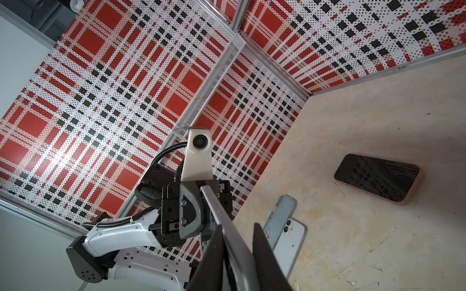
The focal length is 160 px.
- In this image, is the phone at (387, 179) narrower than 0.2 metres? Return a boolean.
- True
